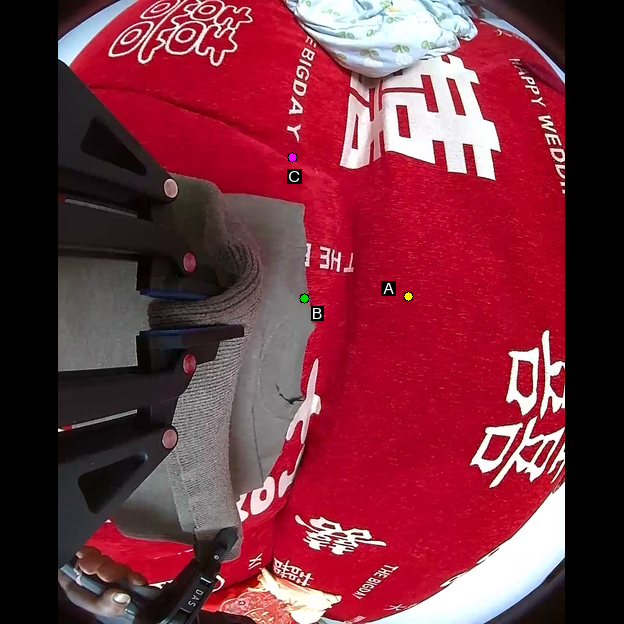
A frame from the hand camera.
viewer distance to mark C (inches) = 11.7
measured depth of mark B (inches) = 12.6
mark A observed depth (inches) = 11.3
